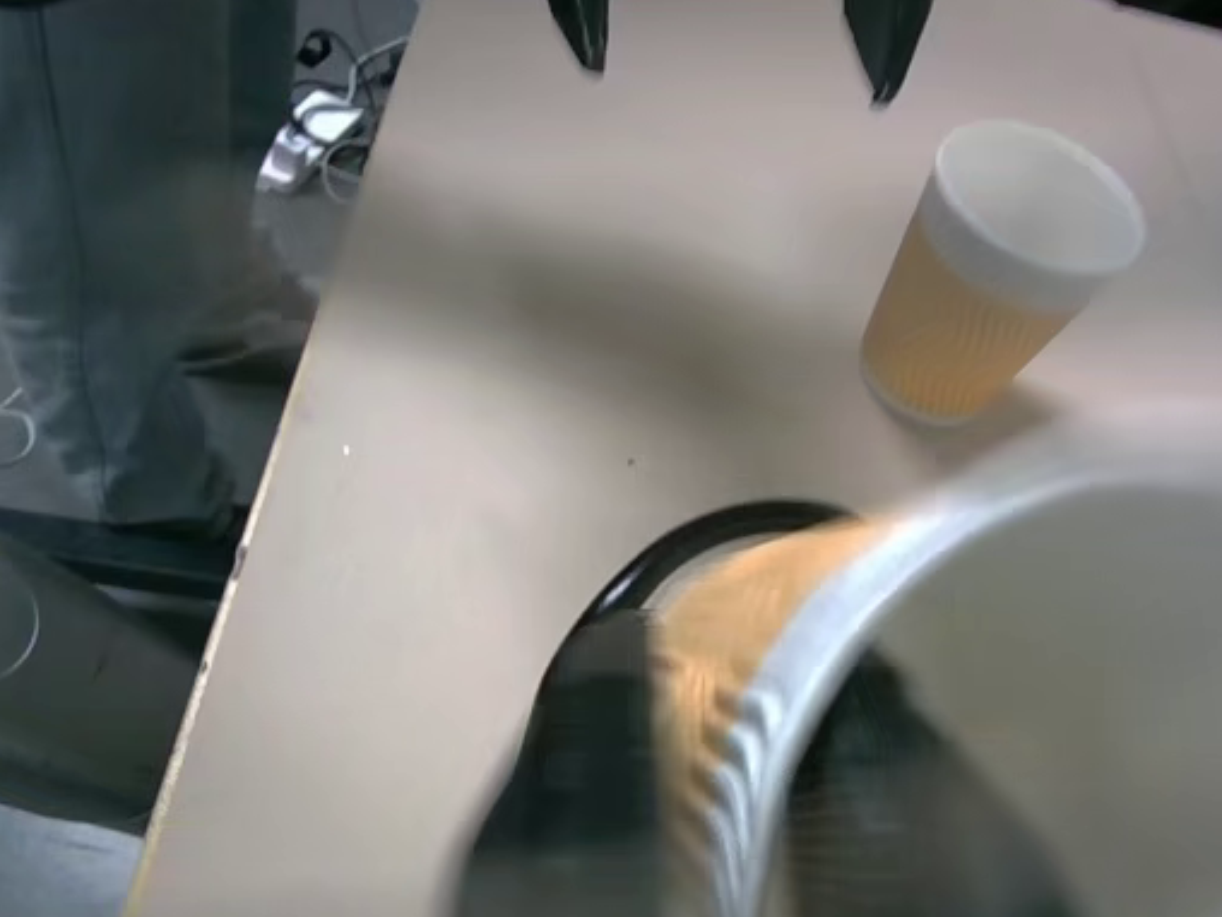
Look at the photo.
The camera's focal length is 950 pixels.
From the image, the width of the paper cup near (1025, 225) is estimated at 6.3 cm.
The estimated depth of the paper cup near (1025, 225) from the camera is 30.5 cm.
